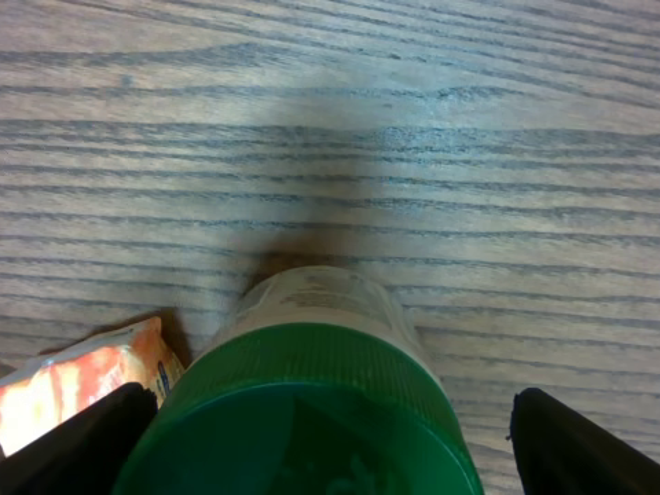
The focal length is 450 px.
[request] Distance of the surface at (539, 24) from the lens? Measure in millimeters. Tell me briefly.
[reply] 138 millimeters, roughly.
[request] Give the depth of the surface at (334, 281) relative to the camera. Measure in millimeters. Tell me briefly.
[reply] Close to 142 millimeters.
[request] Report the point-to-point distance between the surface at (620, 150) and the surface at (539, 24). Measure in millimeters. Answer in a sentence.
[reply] It's about 49 millimeters.
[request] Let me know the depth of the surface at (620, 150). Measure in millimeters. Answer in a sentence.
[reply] It's about 143 millimeters away.
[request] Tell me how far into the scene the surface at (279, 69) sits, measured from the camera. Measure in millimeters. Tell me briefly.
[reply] Maybe 142 millimeters.
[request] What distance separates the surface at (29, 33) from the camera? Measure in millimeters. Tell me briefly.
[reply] Looks like 142 millimeters.
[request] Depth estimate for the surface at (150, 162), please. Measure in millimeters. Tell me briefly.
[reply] Estimated at 148 millimeters.
